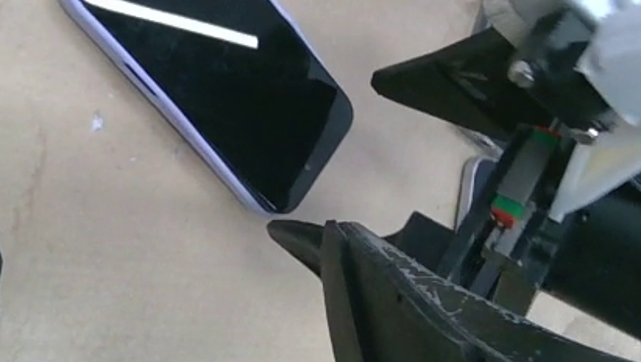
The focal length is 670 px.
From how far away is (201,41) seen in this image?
0.278 meters

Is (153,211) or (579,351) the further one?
(153,211)

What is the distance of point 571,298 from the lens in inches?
8.81

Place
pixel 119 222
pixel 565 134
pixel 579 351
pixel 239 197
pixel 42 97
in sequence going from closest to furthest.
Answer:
1. pixel 579 351
2. pixel 565 134
3. pixel 42 97
4. pixel 119 222
5. pixel 239 197

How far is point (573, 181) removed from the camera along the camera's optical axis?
0.605 ft

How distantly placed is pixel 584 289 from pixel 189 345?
0.166m

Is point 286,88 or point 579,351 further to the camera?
point 286,88

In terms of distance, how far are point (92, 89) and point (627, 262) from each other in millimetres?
193

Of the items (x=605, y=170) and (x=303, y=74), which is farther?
(x=303, y=74)

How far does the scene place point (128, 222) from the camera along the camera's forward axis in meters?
0.276

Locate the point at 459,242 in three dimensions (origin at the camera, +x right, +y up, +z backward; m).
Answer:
(0.034, -0.015, -0.184)

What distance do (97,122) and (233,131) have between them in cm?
6.0

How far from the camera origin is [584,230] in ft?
0.687

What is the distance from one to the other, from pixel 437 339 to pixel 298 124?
0.232 m

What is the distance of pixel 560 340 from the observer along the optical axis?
0.092 m

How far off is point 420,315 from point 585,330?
1.594 feet

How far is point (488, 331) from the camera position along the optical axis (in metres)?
0.092

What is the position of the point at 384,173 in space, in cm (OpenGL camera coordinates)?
(3.3, 0.5, -38.3)

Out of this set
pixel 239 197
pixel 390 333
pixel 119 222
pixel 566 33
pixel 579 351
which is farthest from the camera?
pixel 239 197

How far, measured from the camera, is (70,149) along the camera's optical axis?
256 millimetres

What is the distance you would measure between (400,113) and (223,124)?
0.132 metres

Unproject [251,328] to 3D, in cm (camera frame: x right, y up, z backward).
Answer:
(-3.5, -7.0, -32.7)

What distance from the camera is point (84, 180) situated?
0.261m
